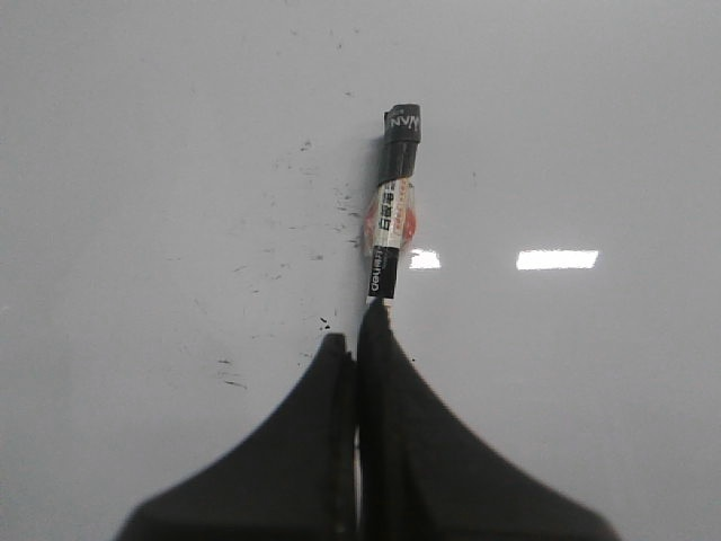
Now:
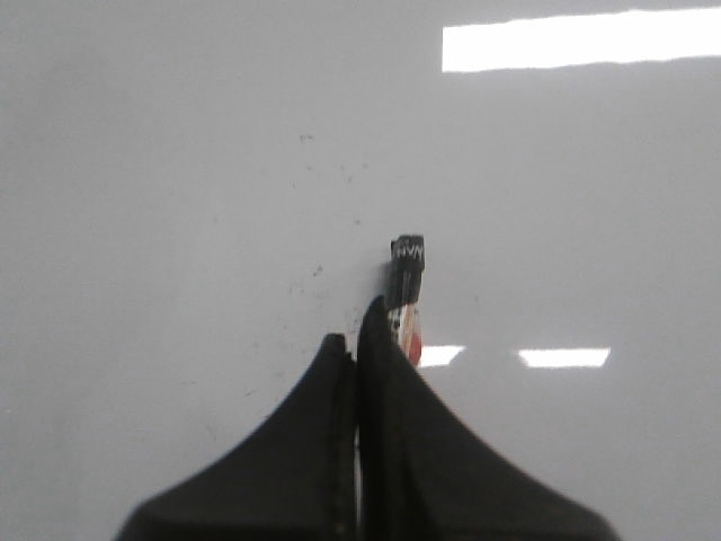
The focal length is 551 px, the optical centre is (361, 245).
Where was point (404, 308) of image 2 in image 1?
[398, 182]
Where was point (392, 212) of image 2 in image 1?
[386, 81]
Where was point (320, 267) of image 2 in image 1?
[309, 141]
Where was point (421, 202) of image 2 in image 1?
[418, 70]
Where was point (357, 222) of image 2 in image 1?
[348, 93]
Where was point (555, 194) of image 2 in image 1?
[563, 61]
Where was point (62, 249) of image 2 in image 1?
[31, 121]
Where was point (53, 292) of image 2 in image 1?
[25, 167]
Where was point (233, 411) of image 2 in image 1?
[222, 288]
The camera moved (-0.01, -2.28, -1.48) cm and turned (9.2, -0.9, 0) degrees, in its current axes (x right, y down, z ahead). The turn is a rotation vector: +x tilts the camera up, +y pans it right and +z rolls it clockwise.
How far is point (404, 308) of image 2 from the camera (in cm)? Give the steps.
Match in image 1: (398, 182)
Lens distortion: small
Without the rotation = (398, 182) rotated by (-9.2, 0.9, 0) degrees = (406, 271)
Shift in y = 271 - 308 = -37 px
Pixels from centre = 271 - 245 = 26 px
Depth = (focal length · move down - pixels from centre · move ahead) / shift = (551 · (-2.28) - 26 · (-1.48)) / (-37) = (-1256.28 - (-38.48)) / (-37) = -1217.8 / (-37) = 32.9 cm
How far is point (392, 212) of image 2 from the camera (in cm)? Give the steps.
Match in image 1: (386, 81)
Lens distortion: small
Without the rotation = (386, 81) rotated by (-9.2, 0.9, 0) degrees = (394, 174)
Shift in y = 174 - 212 = -38 px
Pixels from centre = 174 - 245 = -71 px
Depth = (focal length · move down - pixels from centre · move ahead) / shift = (551 · (-2.28) - (-71) · (-1.48)) / (-38) = (-1256.28 - 105.08) / (-38) = -1361.36 / (-38) = 35.8 cm
